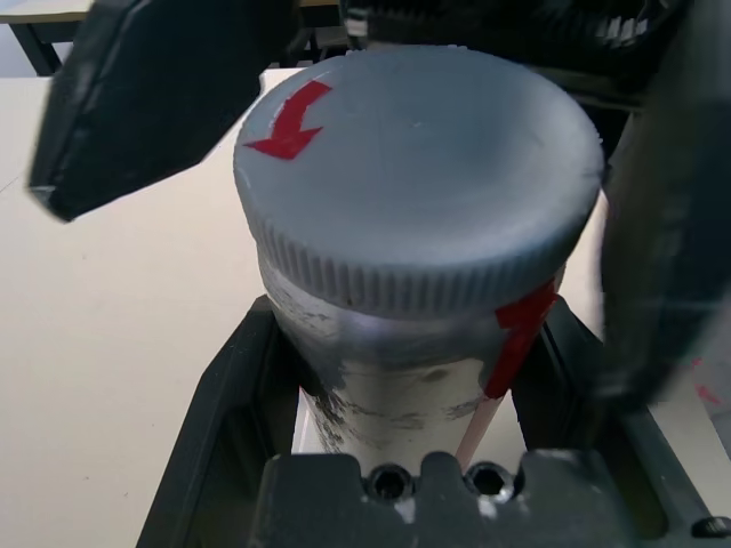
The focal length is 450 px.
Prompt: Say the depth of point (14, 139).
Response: 0.51 metres

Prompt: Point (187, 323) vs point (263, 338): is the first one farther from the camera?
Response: yes

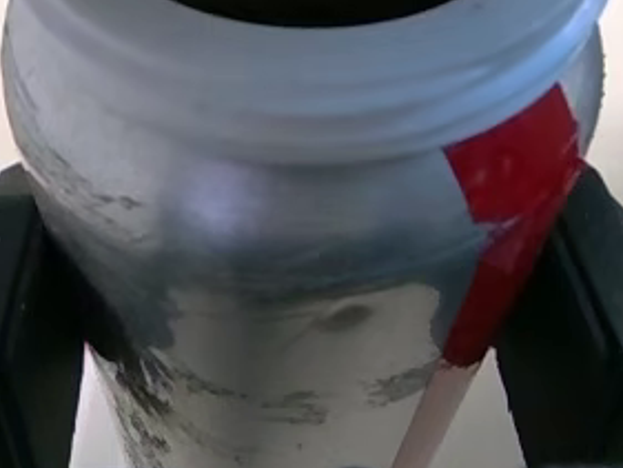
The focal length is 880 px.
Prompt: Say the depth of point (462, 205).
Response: 0.07 metres

